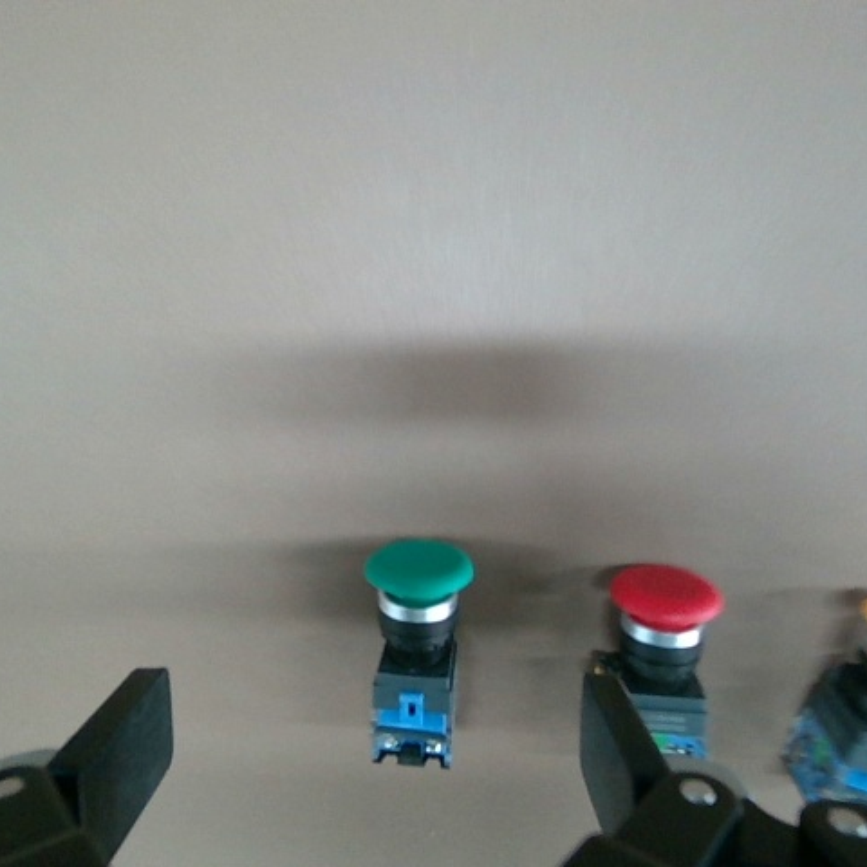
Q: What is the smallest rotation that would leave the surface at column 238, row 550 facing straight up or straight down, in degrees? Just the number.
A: 0
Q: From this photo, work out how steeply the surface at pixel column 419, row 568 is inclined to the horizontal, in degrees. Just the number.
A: 77
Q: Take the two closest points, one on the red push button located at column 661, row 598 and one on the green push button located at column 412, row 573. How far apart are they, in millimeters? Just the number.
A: 51
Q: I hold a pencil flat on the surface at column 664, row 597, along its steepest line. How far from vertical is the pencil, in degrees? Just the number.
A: 15
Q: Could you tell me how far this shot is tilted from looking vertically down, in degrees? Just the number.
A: 11
